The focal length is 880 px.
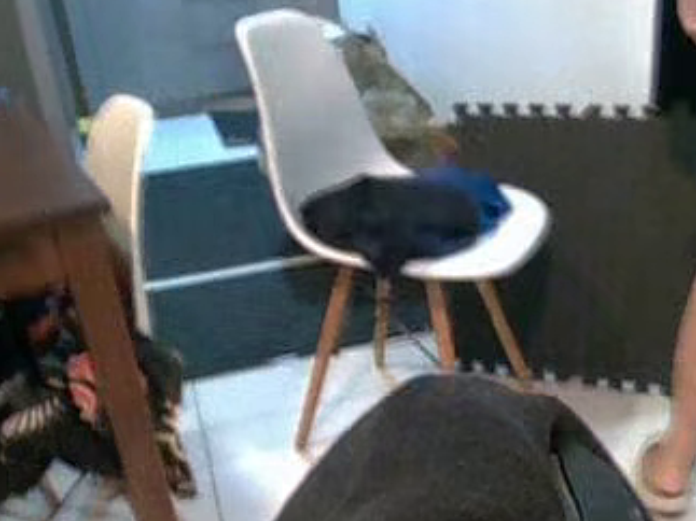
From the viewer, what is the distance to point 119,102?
1097mm

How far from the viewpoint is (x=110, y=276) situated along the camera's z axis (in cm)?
86.0

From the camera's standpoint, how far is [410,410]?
10.2 centimetres

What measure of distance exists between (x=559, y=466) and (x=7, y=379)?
0.965 m

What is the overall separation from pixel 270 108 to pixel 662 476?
0.811m

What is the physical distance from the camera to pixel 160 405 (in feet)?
3.087

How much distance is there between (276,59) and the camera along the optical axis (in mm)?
1411

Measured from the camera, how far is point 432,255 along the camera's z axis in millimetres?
1290

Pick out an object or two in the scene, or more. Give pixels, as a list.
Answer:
- white chair (356, 166)

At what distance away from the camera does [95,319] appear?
86.7 cm

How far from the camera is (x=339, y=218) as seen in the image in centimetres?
135.9

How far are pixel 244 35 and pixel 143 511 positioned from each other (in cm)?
75.2

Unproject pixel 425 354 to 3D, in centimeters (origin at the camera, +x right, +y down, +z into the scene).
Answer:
(16.2, 19.5, 179.8)

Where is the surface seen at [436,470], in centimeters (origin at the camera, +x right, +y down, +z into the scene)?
(0.9, 2.2, 8.8)
